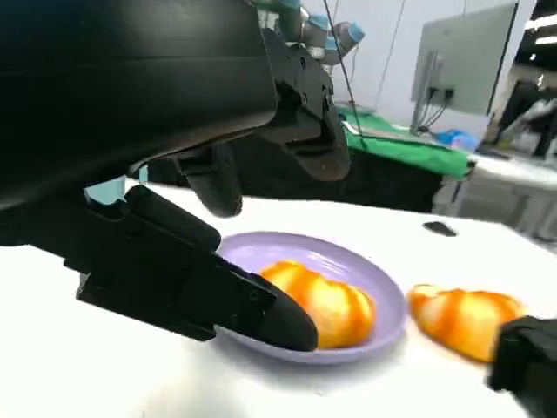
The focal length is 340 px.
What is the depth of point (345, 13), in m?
1.962
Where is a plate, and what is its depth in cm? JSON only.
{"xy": [296, 252], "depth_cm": 40.5}
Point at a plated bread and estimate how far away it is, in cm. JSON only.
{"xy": [323, 303], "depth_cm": 25.5}
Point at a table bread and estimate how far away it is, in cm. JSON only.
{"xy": [466, 318], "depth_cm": 28.9}
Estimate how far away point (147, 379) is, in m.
0.220
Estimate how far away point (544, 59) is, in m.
4.109
